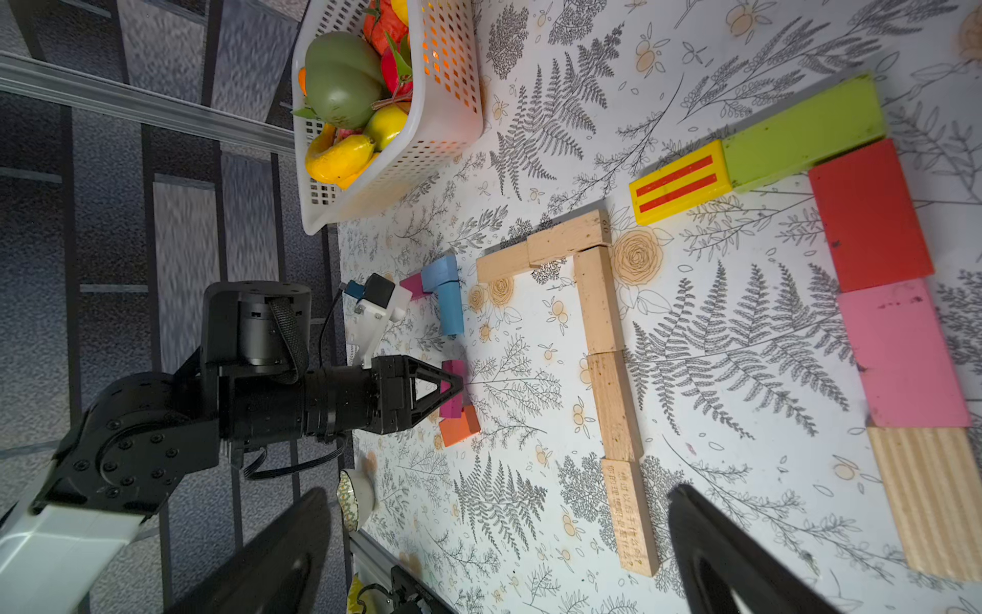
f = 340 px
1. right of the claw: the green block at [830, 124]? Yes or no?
Yes.
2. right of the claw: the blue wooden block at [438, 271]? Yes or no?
No.
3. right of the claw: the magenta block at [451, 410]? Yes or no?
No.
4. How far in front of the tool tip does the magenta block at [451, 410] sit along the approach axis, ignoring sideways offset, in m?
0.250
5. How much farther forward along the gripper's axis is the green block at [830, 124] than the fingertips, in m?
0.128
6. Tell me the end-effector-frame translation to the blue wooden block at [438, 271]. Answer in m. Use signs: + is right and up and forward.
[-0.075, -0.063, 0.337]
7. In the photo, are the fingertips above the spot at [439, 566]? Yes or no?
Yes.
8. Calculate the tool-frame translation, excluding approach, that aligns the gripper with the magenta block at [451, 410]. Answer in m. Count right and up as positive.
[-0.054, -0.193]
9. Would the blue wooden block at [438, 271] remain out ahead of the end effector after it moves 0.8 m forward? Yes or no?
No.
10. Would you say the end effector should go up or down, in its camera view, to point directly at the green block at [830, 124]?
up
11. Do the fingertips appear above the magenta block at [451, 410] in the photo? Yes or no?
No.
